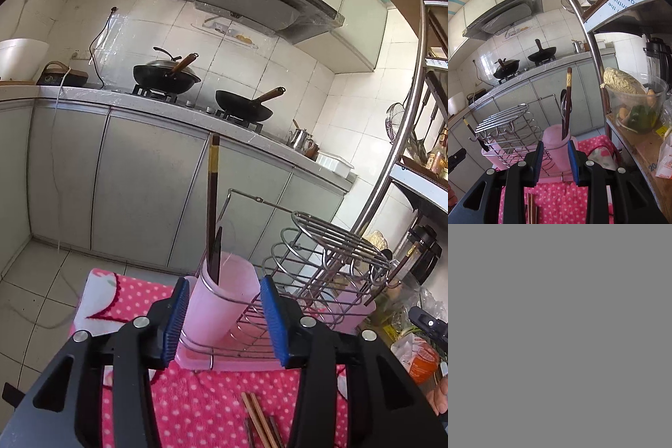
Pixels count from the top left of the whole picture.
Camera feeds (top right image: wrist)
camera depth of point [490, 113] (cm): 91.0
point [518, 166] or the chopstick at [569, 96] in front: point [518, 166]
distance from camera to the cup at [556, 146] (cm): 19.5
Euclidean distance the cup at [556, 146] to the chopstick at [569, 96] (cm): 9.6
camera depth of point [520, 33] (cm): 105.9
camera-to-point [545, 65] distance (cm): 76.7
